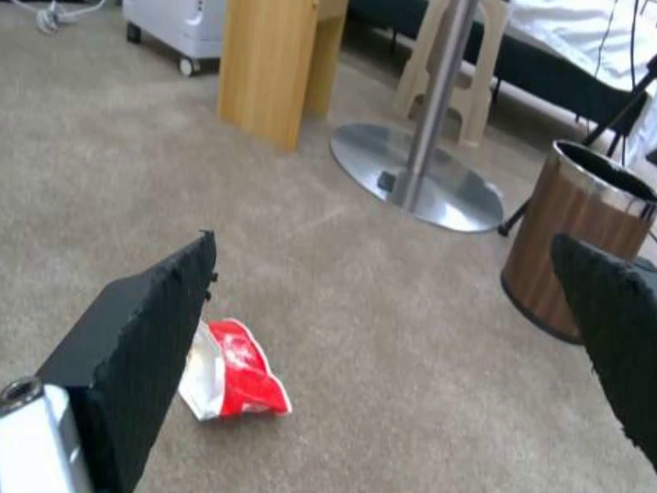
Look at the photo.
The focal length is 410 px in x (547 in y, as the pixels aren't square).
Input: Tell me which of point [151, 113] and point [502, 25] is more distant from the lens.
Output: Point [502, 25], I'd say.
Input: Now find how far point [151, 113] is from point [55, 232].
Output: About 464 mm.
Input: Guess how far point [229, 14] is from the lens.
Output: Around 1049 mm.
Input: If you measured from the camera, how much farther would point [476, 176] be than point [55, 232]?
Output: It's 719 mm farther away.
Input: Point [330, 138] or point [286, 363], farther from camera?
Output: I think point [330, 138].
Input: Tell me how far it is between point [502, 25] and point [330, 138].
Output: Around 845 mm.
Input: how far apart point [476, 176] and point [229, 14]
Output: Best guess: 862 mm.
